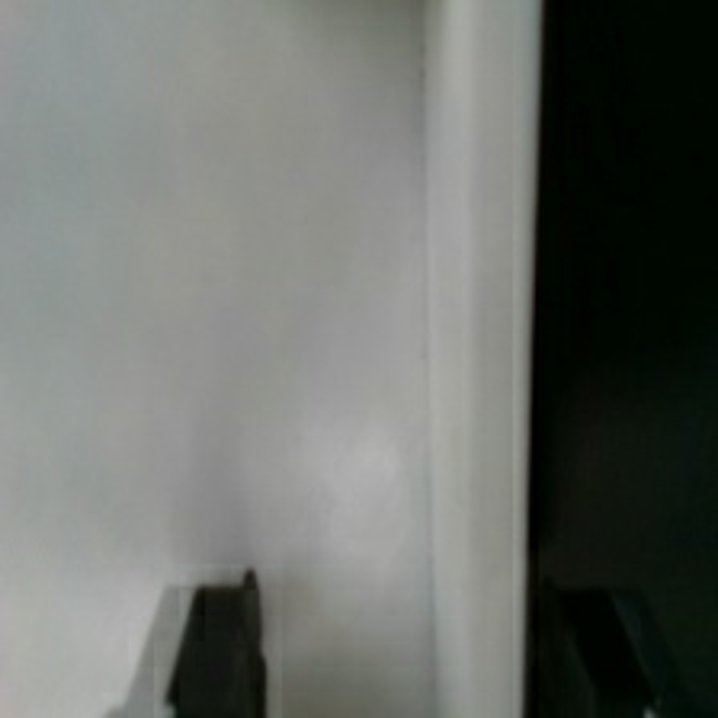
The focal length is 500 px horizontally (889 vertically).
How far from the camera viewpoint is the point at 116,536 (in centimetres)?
8.4

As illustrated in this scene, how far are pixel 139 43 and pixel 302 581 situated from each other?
2.12 inches

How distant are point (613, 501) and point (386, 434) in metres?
0.043

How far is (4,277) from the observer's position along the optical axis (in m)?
0.074

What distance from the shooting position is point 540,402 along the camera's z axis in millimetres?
87

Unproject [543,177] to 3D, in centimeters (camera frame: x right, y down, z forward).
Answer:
(2.8, -1.5, 7.9)

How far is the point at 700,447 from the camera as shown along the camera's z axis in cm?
9.1

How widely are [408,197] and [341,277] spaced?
0.012 m

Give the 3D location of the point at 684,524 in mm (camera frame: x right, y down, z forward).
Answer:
(59, 18, 94)

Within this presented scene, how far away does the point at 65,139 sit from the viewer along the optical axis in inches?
2.81

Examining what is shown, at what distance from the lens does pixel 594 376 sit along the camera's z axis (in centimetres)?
8.6

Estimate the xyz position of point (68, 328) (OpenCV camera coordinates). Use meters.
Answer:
(-0.045, -0.002, 0.077)

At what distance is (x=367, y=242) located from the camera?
0.253 feet

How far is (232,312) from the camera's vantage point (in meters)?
0.078

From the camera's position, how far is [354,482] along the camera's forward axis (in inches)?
3.36

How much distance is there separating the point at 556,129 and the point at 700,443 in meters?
0.044
